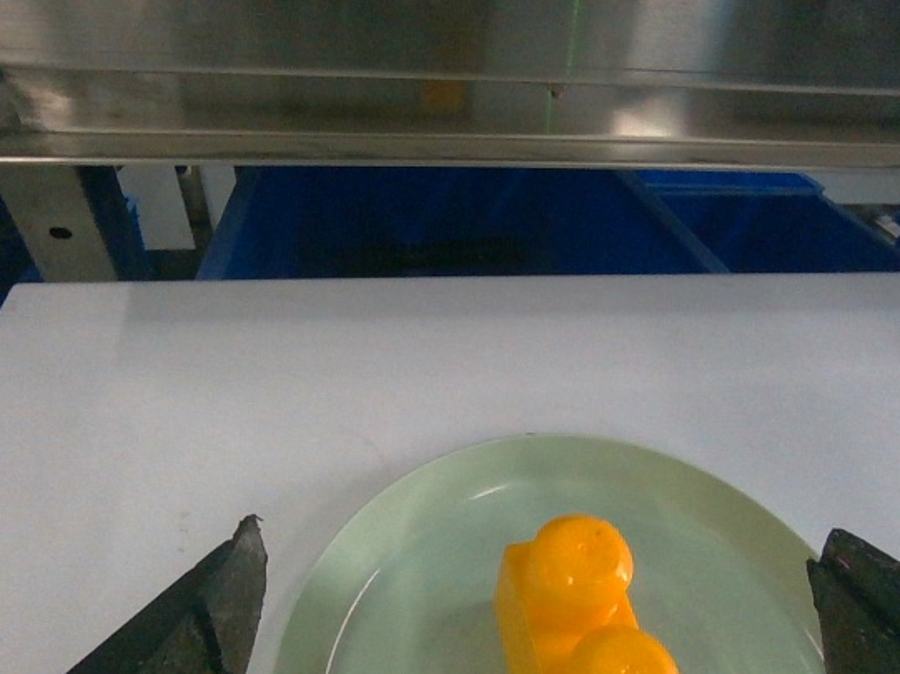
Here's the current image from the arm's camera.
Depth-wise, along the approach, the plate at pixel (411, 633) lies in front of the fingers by 72 millimeters.
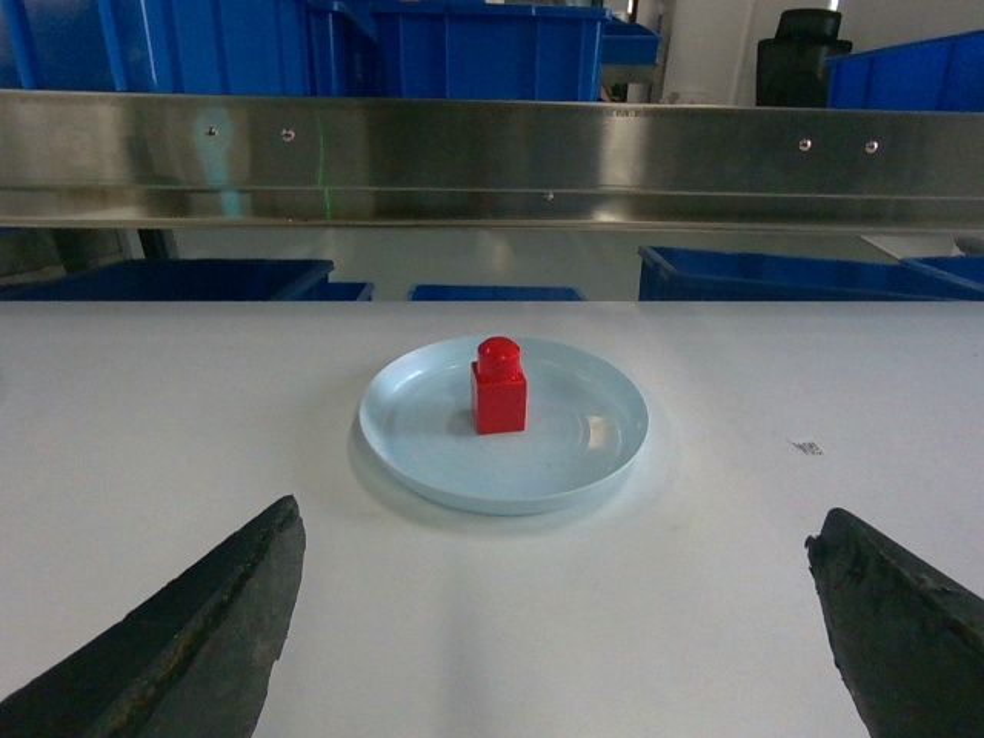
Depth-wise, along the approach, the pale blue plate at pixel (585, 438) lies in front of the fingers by 251 millimeters.
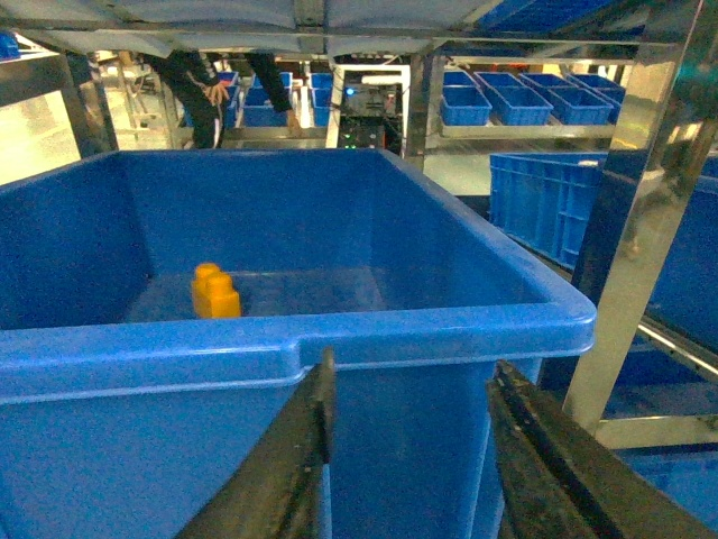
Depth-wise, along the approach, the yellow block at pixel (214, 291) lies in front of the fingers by 334 millimeters.
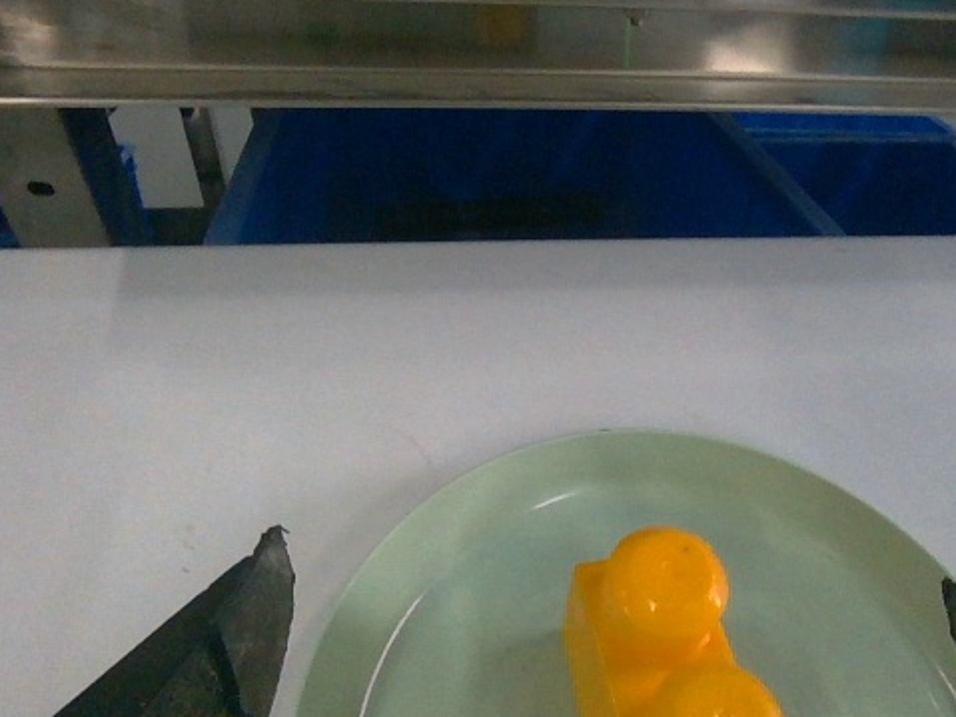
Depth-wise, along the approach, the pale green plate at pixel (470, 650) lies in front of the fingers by 76 millimeters.
